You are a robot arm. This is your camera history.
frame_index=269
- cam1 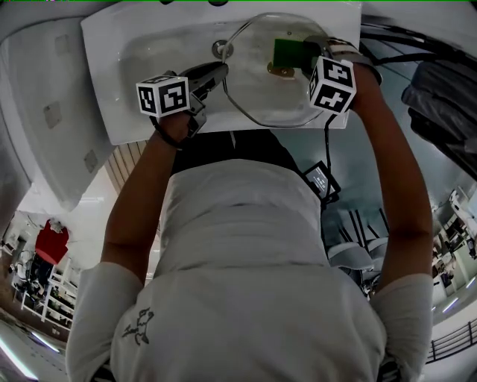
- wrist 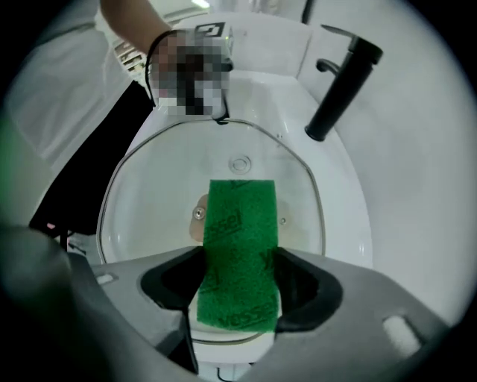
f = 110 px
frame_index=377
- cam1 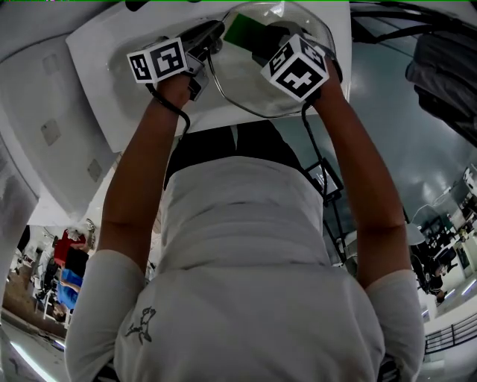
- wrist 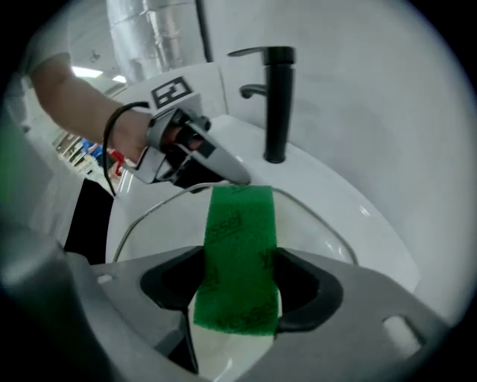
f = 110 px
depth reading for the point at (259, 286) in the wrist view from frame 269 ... 0.08 m
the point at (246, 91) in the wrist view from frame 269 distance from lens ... 0.30 m
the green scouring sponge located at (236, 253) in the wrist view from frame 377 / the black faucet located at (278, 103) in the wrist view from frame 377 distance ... 0.18 m
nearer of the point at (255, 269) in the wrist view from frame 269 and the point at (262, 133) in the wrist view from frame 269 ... the point at (255, 269) in the wrist view from frame 269
